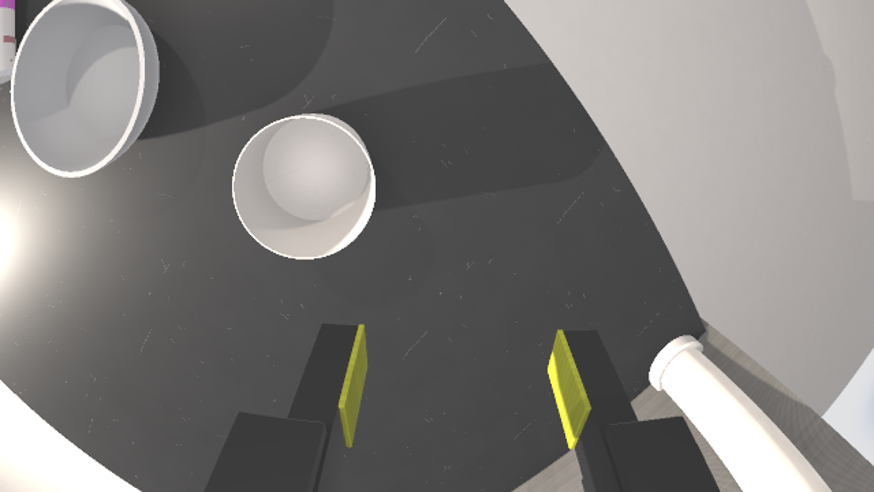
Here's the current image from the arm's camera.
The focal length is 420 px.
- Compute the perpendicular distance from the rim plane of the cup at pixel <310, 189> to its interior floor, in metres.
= 0.079
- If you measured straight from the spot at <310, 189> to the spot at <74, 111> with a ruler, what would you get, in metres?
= 0.248
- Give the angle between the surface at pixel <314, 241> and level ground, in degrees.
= 89
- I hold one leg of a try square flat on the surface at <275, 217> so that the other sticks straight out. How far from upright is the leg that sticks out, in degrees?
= 88
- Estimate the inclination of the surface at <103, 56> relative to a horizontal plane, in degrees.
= 0
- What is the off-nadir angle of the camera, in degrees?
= 23
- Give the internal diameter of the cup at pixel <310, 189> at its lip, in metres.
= 0.095
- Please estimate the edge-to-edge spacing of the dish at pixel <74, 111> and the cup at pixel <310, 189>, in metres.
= 0.093
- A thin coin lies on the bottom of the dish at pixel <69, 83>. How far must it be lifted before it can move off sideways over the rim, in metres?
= 0.057
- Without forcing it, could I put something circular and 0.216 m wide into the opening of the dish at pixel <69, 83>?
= nope
